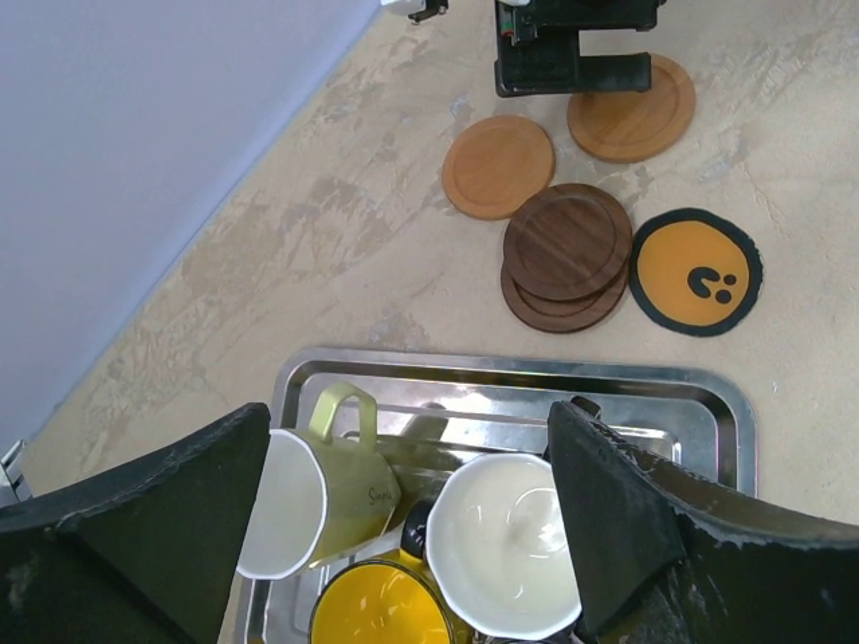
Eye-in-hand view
Identify the direction, left or right, in which the dark coaster at column 568, row 238 must move to be horizontally centred in the picture. Left
Getting the brown coaster at column 619, row 126 to the silver tray at column 451, row 409 means moving it which way on screen, right or left? Left
If someone slid the brown coaster at column 619, row 126 over to the silver tray at column 451, row 409, would it travel up or down in the frame? Down
Direction in the image for moving the dark coaster at column 568, row 238 to the silver tray at column 451, row 409? Answer up or down. Down
